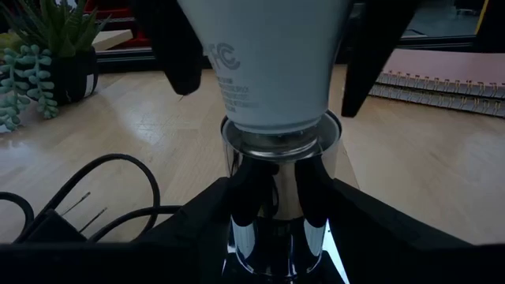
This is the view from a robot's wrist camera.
Tell me the distance from the camera to the lightbulb seen at (264, 66). I need it in mm. Leave out the unit.
Answer:
67
Locate the socket cup and estimate the distance from the camera (mm).
Answer:
(280, 185), 86 mm
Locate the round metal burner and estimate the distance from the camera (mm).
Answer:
Round metal burner not visible
